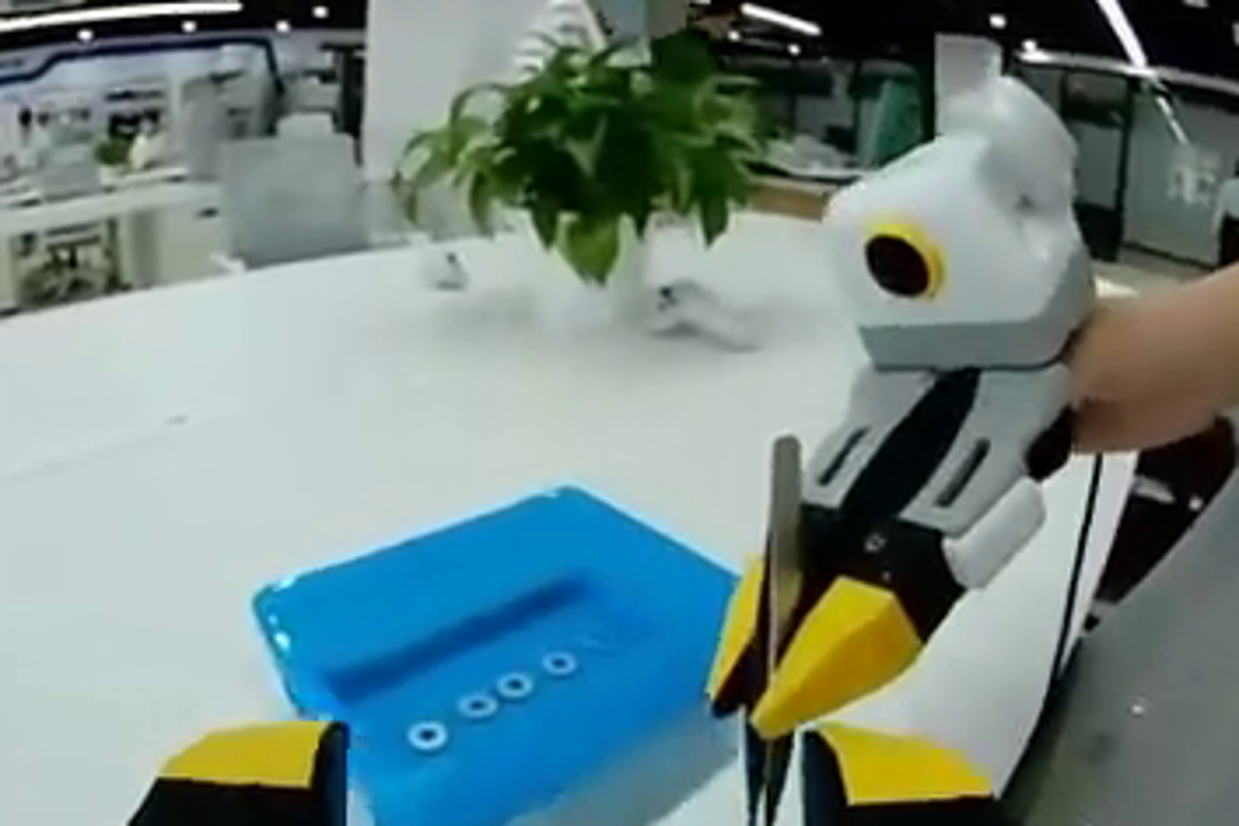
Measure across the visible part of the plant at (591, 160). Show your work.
Actual size ≈ 32.9 cm
Edges: (470, 208), (747, 100)
Apparent size = √((747 - 470)² + (208 - 100)²) = 297 px
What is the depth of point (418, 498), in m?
0.450
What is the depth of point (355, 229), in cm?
223.5
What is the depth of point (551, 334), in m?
0.795
